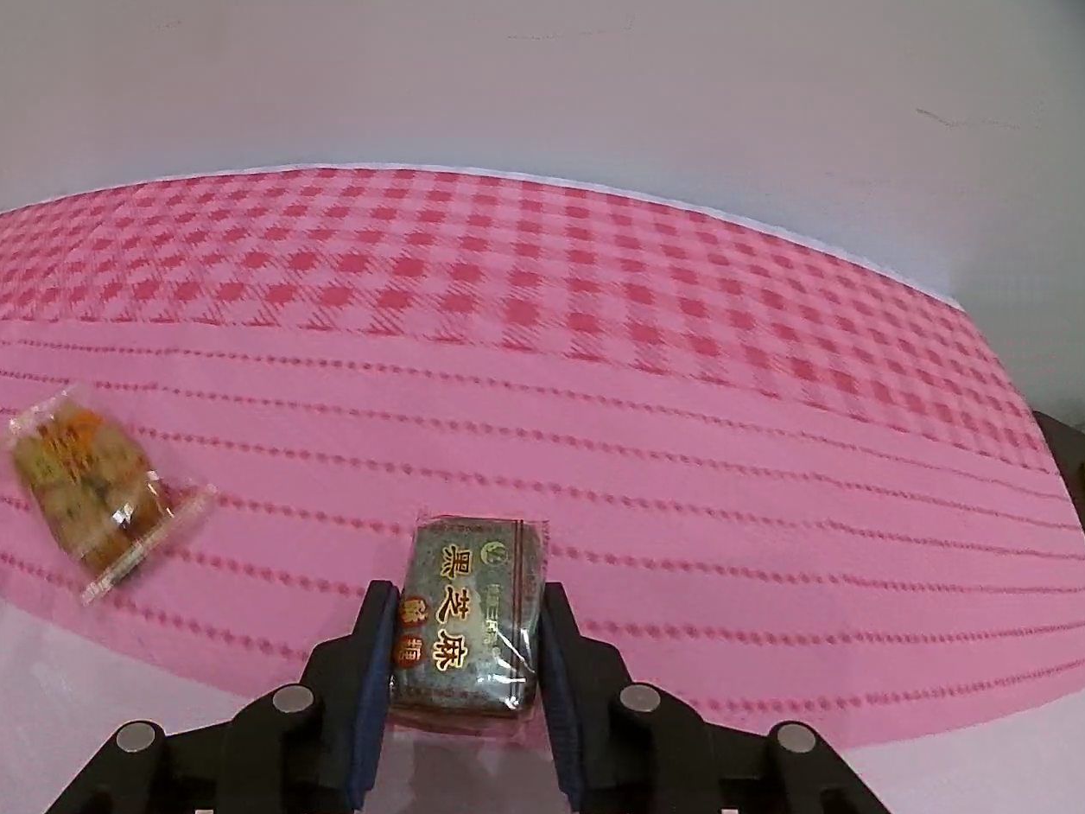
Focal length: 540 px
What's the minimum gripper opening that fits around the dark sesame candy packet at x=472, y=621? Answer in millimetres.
About 28 millimetres
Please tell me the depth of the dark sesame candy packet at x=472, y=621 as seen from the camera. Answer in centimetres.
About 10.5 centimetres
